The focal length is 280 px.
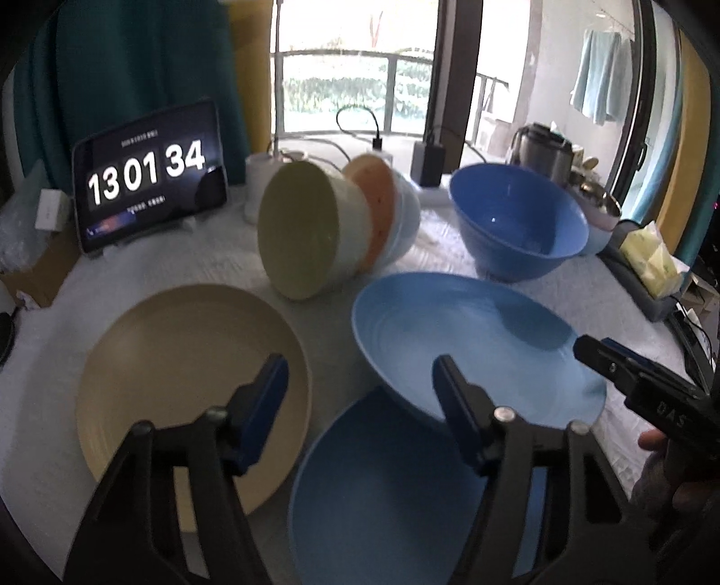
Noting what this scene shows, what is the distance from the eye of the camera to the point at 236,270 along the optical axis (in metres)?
0.27

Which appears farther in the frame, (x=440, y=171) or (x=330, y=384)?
(x=440, y=171)

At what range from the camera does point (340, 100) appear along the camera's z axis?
1535 millimetres

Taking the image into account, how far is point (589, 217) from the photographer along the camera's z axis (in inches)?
10.61

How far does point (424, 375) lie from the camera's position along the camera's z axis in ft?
0.57

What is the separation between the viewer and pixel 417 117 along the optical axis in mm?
1709

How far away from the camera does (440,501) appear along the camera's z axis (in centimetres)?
12.2

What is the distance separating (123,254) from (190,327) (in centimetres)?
20.2

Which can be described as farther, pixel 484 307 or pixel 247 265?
pixel 247 265

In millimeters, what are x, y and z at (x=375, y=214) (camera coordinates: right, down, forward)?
(14, -60, 212)

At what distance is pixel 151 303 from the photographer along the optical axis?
0.19m

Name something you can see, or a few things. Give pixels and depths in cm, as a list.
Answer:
- big blue bowl (518, 225): 30.4 cm
- tilted blue plate (459, 333): 20.9 cm
- tablet clock (149, 176): 27.2 cm
- tan plate (180, 369): 17.5 cm

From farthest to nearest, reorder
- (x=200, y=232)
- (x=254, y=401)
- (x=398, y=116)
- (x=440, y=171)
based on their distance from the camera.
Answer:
(x=398, y=116)
(x=440, y=171)
(x=200, y=232)
(x=254, y=401)

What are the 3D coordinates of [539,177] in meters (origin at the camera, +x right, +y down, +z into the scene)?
(0.223, -0.138, 0.265)

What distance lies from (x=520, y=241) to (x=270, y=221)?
11.63 inches

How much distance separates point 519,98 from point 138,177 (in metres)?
2.37

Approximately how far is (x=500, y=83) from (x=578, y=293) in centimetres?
224.0

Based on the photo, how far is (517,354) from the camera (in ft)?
0.62
